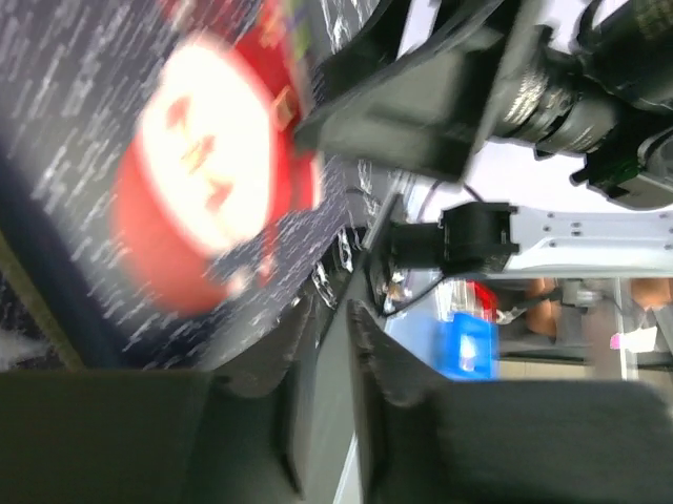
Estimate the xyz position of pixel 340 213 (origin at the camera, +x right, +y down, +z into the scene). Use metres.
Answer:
(0.001, -0.024, 0.230)

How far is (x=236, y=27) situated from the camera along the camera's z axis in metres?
0.148

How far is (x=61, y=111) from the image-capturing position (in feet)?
0.290

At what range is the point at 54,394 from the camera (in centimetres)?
3.3

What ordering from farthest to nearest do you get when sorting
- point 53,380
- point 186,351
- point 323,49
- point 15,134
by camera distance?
point 323,49, point 186,351, point 15,134, point 53,380

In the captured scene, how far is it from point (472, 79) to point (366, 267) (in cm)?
29.3

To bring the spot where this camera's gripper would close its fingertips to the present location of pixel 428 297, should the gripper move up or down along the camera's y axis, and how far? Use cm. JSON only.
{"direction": "down", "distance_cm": 6.3}

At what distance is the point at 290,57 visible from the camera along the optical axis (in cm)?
18.6

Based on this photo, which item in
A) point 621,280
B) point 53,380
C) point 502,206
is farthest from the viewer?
point 621,280

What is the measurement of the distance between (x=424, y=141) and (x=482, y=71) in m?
0.038

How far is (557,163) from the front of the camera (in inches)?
28.55

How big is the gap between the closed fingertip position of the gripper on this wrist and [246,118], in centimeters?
7.7

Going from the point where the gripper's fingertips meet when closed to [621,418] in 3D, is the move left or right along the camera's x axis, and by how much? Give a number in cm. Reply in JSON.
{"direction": "right", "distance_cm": 2.4}

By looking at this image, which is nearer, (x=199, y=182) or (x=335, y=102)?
(x=199, y=182)

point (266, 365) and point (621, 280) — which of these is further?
point (621, 280)

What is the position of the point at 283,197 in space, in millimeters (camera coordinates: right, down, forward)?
(-23, -24, 173)

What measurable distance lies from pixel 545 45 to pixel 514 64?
0.238 feet

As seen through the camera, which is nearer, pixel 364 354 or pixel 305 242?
pixel 364 354

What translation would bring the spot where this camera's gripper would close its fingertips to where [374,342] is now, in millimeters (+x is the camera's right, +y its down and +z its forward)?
(11, 1, -51)

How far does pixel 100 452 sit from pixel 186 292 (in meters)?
0.093

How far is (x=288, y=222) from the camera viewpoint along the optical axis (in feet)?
0.581

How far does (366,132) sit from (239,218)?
73 millimetres

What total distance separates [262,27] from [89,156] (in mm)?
103

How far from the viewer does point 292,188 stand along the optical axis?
0.590 ft

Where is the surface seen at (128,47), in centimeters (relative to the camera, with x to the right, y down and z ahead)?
(-5.4, -5.4, 10.5)

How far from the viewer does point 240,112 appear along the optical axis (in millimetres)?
147

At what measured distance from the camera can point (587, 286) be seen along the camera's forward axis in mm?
1026
